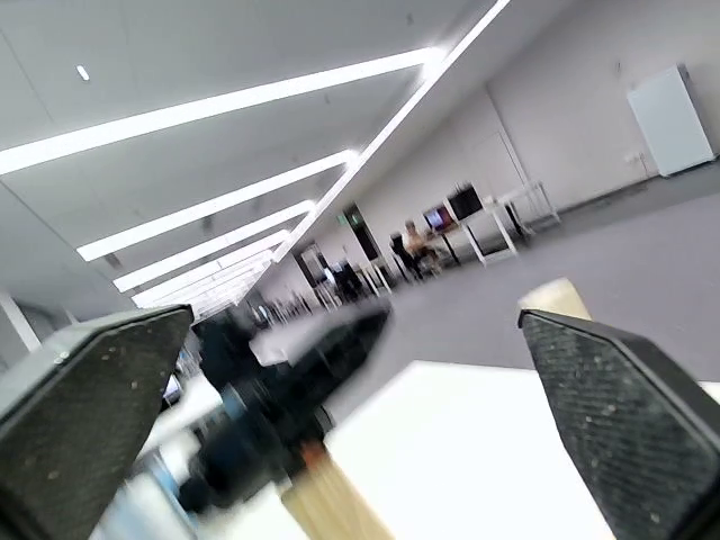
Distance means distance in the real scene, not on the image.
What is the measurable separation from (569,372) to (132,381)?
9.4cm

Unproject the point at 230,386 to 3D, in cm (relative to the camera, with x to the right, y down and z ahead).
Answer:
(-7.3, 5.4, 19.4)

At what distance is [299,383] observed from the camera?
0.182m

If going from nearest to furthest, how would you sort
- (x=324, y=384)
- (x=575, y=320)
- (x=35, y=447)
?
(x=35, y=447) → (x=575, y=320) → (x=324, y=384)

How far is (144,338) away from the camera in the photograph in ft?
0.245

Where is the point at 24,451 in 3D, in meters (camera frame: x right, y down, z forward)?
(-0.048, 0.023, 0.048)

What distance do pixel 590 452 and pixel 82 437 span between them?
96 millimetres

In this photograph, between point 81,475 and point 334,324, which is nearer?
point 81,475

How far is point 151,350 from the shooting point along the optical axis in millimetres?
77

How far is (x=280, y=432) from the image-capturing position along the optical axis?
7.13 inches

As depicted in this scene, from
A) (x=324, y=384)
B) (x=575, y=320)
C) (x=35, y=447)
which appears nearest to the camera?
(x=35, y=447)

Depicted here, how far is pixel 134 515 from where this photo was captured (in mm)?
181

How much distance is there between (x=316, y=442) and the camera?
0.195m

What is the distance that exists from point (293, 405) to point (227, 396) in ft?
0.139

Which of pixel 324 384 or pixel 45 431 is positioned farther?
pixel 324 384

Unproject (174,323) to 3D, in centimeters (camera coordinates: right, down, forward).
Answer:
(-4.6, 0.8, 8.6)

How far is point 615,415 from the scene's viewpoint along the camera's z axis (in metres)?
0.062

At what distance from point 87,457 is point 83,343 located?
0.020m

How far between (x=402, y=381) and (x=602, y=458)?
0.717m

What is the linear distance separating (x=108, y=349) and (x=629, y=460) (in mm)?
97

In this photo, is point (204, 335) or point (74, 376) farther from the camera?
point (204, 335)

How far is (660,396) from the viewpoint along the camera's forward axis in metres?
0.054

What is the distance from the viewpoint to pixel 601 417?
2.61 inches
